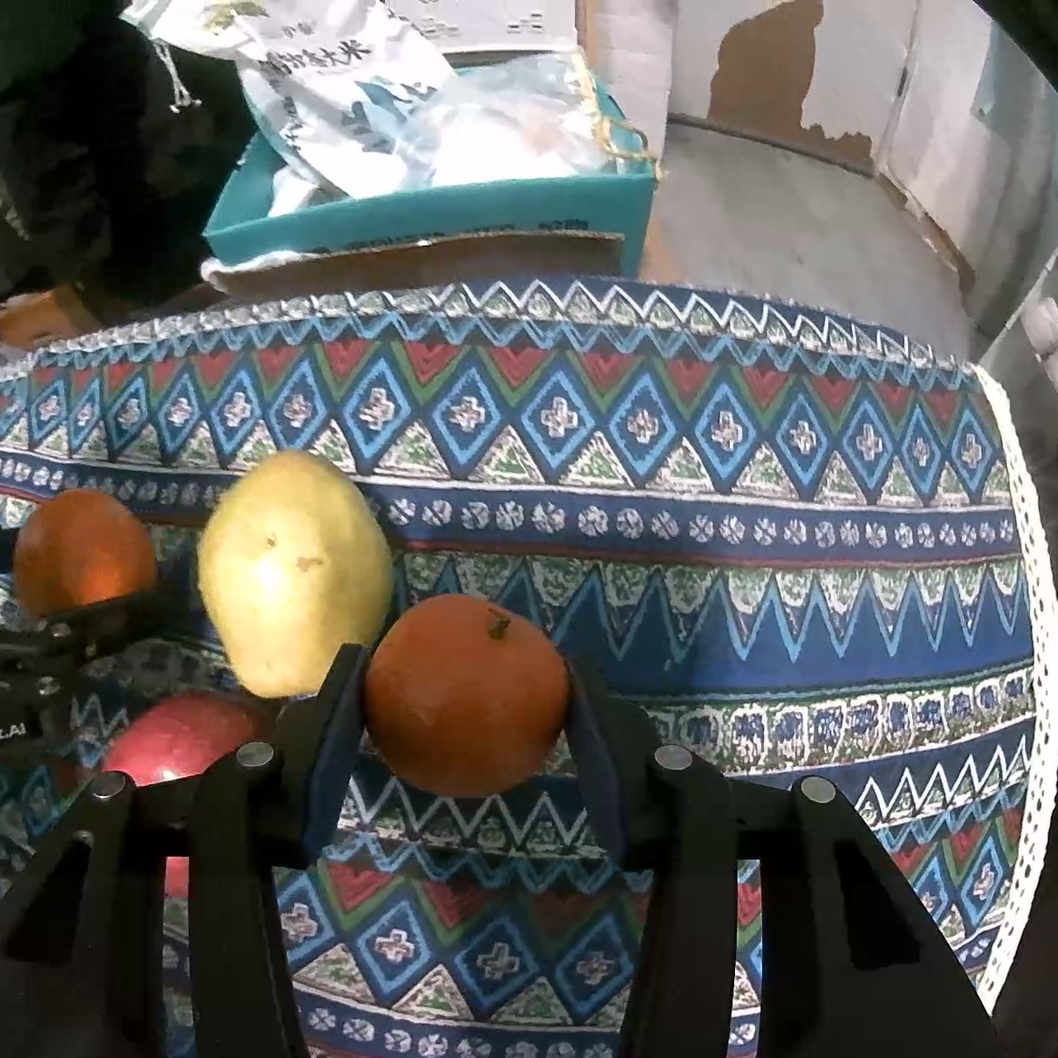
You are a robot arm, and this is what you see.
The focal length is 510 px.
- How wide is the smaller orange at (468, 685) where the fingers would close on it?
Options: 4.4 cm | 2.7 cm
- 4.4 cm
- If I'm looking through this camera, how far away is the smaller orange at (468, 685)?
Options: 9.7 cm | 5.2 cm
- 9.7 cm
- what depth is the red apple at
Options: 12.2 cm | 5.8 cm | 2.8 cm
- 12.2 cm
